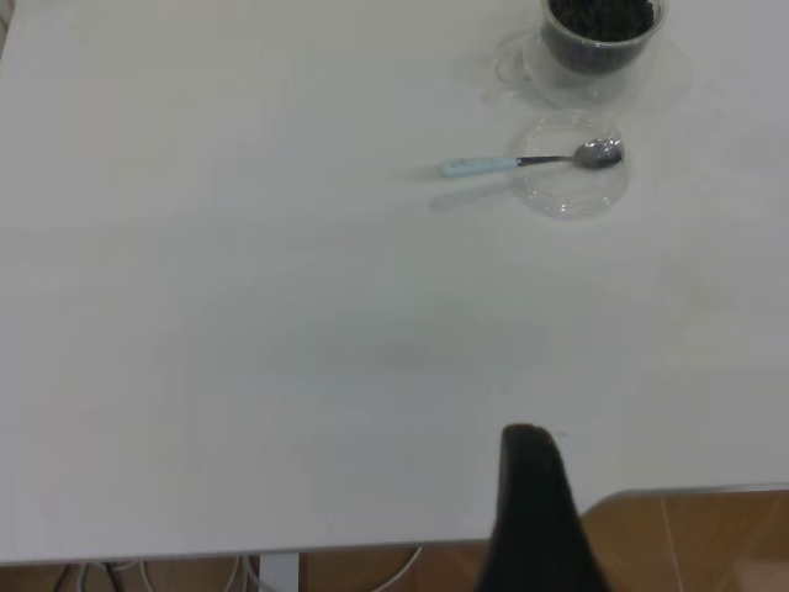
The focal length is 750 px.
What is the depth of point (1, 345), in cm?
49.6
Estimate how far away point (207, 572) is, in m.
1.117
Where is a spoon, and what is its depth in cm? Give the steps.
Position in the image: (604, 153)
Edge pixels: (441, 173), (623, 150)
Size in the image = √((623 − 441)² + (173 − 150)²) = 183 px
Actual size ≈ 13.4 cm
Distance = focal length × actual size ÷ size in the image = 750 × 13.4 ÷ 183 = 54.9 cm
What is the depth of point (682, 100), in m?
0.578
